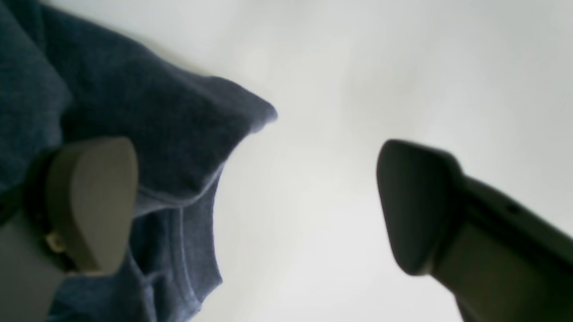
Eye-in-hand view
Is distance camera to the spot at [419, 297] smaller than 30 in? yes
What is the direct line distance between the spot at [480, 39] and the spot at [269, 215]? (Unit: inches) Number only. 7.5
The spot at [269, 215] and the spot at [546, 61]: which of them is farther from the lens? spot at [546, 61]
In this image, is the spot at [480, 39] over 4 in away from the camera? yes
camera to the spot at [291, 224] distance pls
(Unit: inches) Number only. 8.9
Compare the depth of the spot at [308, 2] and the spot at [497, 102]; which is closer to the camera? spot at [308, 2]
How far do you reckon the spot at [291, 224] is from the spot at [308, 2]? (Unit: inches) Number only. 5.6
